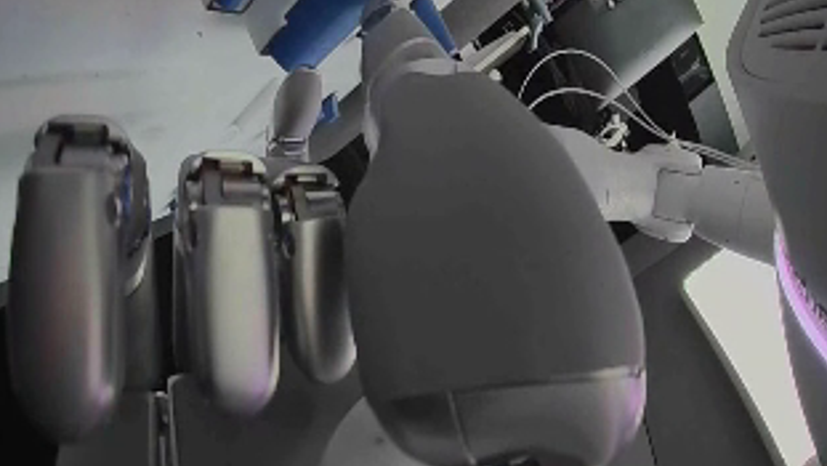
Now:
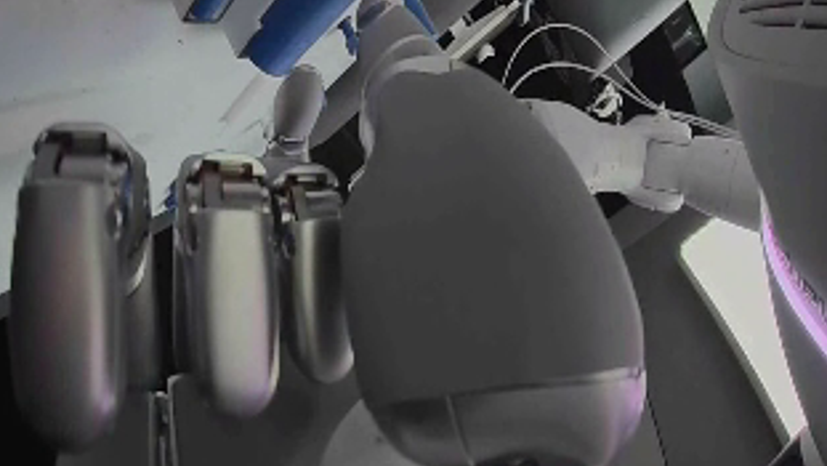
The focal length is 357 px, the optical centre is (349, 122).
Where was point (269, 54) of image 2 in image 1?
[293, 53]
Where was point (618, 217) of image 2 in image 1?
[626, 244]
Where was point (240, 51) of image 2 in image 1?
[262, 48]
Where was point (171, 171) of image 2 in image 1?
[175, 171]
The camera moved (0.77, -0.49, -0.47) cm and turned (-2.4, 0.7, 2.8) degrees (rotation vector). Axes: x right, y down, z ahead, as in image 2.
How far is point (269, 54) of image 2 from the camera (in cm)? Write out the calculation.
In image 1: (293, 53)
Lens distortion: too large to triangulate
Depth ≈ 15.3 cm
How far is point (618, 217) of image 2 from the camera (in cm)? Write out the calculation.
In image 1: (626, 244)
Lens distortion: too large to triangulate
Depth ≈ 249.6 cm
